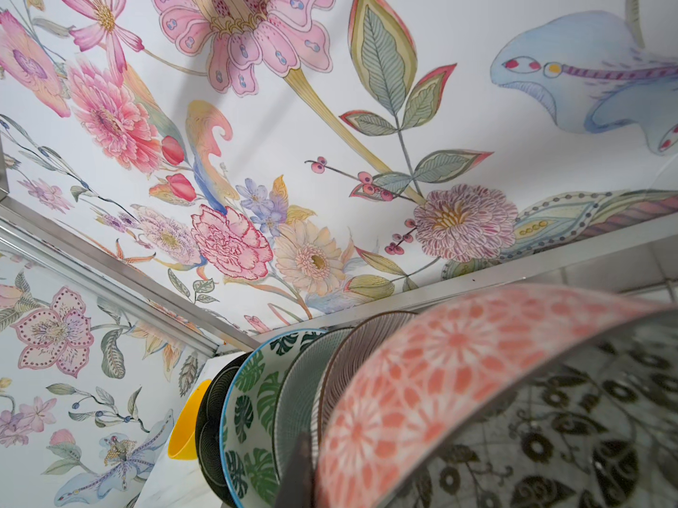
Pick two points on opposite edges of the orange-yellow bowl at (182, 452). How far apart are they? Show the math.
True span ≈ 11.0 cm
Edge pixels: (180, 459), (193, 391)
Apparent span = √((193 − 180)² + (459 − 391)²) = 69 px
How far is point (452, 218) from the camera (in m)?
0.294
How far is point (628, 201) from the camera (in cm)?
22.9
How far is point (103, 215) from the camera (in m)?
0.517
